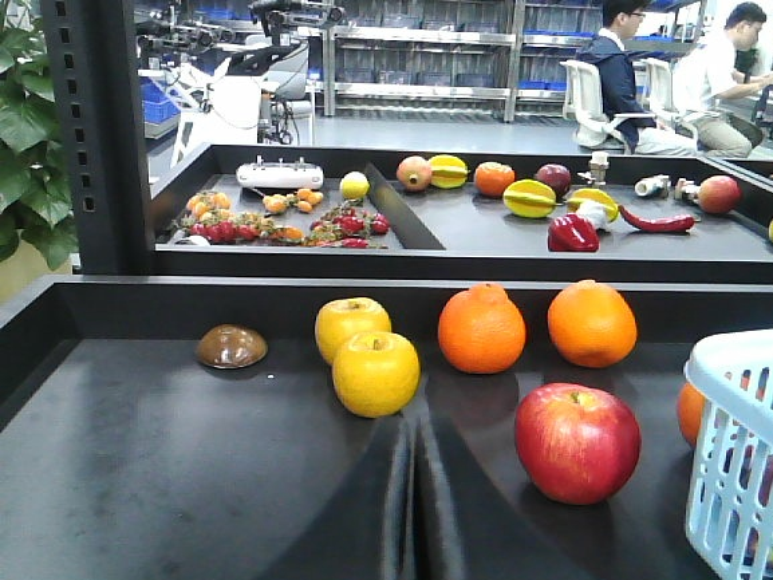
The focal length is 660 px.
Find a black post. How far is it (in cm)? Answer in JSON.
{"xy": [90, 34], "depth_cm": 68.1}
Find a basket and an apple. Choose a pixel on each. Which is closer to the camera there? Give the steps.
Basket: at (772, 496), depth: about 39.6 cm
Apple: at (576, 431), depth: about 49.9 cm
Comparison: 39.6 < 49.9
Answer: basket
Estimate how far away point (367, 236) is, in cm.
113.6
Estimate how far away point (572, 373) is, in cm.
74.0
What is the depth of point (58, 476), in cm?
52.0
